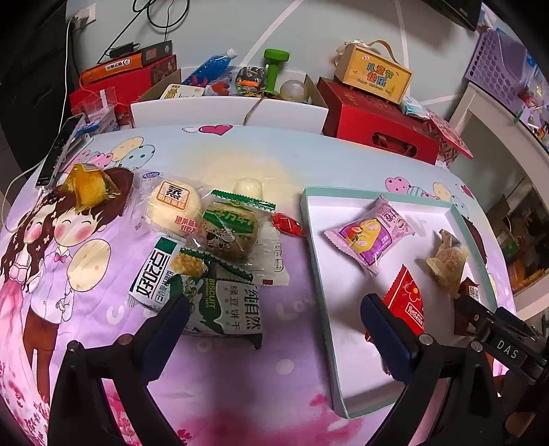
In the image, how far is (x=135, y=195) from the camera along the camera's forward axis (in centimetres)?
16.9

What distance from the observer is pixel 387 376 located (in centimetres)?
15.0

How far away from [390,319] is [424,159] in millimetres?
576

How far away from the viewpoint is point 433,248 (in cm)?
24.3

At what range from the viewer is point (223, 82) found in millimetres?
444

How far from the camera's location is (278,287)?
0.628 feet

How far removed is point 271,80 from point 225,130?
0.347 meters

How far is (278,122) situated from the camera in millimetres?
371

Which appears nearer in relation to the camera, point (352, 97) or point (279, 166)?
point (279, 166)

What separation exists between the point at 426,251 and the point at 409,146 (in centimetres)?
35.1

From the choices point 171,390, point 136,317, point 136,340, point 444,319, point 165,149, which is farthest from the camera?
point 165,149

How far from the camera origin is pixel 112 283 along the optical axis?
0.527ft

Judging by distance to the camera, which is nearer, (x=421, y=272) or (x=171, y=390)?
(x=171, y=390)

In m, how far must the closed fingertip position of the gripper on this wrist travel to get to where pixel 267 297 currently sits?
0.059

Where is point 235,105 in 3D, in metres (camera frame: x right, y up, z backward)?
(-0.070, 0.245, -0.336)

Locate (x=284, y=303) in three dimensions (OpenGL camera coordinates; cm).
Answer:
(1.0, -6.1, -18.4)

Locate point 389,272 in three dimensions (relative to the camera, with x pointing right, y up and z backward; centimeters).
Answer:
(13.3, -4.2, -21.4)

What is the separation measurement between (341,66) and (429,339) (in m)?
0.671

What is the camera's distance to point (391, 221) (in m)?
0.205

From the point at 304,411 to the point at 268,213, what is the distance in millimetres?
187

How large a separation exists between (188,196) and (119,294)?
12.0 cm

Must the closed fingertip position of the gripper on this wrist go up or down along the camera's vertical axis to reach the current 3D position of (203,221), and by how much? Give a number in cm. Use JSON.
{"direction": "up", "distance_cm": 4.7}

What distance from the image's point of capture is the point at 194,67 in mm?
475

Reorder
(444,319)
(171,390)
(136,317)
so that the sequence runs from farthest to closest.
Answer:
(444,319) > (136,317) > (171,390)

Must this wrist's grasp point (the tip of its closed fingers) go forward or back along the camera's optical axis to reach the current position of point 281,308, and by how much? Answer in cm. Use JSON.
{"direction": "forward", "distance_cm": 5.1}

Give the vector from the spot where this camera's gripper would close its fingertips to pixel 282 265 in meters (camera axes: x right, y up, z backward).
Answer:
(0.009, 0.008, -0.061)

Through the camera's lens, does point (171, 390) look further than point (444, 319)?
No
